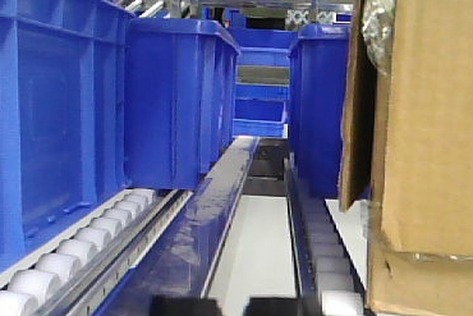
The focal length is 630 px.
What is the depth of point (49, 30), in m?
0.406
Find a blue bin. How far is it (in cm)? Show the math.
Pixel: (179, 73)
Edges: (176, 187), (183, 20)
Apparent size = sqrt((183 - 176)^2 + (187 - 20)^2) = 167 px
Real size: about 16.7 cm
Distance = focal length * real size / apparent size = 630 * 16.7 / 167 = 63.0 cm
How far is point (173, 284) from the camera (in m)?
0.341
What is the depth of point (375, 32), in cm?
32.1
